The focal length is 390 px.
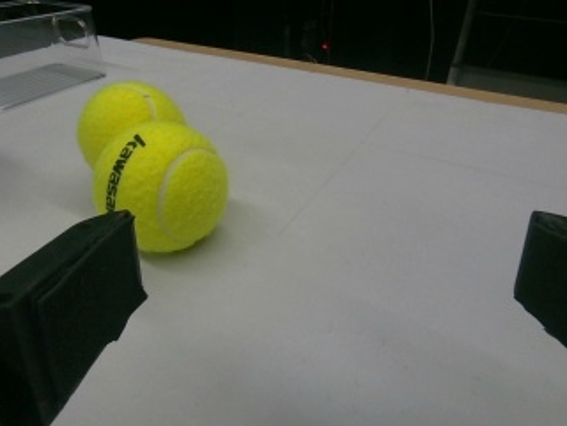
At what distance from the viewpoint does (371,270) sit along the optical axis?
0.20 metres

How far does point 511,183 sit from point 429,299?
0.445 feet

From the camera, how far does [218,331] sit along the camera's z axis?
0.17 meters

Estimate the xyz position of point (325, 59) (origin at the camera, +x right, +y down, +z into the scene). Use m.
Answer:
(0.204, -0.746, 1.864)

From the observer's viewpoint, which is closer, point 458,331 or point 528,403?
point 528,403

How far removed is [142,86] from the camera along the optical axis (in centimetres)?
23.6

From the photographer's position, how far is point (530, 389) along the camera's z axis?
5.73 inches

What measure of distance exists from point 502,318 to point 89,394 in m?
0.18

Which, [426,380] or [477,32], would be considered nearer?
[426,380]

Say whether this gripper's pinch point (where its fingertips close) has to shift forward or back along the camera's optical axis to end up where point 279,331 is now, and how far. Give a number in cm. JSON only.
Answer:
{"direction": "forward", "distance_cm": 5.7}

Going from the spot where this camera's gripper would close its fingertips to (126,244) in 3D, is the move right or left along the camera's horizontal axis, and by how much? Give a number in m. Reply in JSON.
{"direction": "left", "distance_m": 0.045}

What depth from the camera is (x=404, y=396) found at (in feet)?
0.47

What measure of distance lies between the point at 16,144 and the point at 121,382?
0.830 ft

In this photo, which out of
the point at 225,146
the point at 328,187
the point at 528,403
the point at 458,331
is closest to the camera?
the point at 528,403

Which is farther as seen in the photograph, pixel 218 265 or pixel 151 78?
pixel 151 78

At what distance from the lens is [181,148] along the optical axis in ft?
0.58

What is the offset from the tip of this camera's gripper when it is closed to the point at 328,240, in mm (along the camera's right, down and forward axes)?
(13, 9, 105)

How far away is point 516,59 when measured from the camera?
4.391 feet

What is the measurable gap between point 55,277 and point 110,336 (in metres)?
0.02

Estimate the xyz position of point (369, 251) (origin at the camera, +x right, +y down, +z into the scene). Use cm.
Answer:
(4.7, 2.1, 21.0)

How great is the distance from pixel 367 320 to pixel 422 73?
1.60 m

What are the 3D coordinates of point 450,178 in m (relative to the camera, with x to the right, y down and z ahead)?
(0.119, -0.025, 0.270)

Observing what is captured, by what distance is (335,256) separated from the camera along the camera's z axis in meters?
0.21

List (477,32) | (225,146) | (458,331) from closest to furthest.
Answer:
1. (458,331)
2. (225,146)
3. (477,32)

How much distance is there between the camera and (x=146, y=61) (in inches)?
19.80

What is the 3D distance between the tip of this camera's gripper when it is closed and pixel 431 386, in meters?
0.08

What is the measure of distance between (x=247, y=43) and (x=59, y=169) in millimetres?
1368
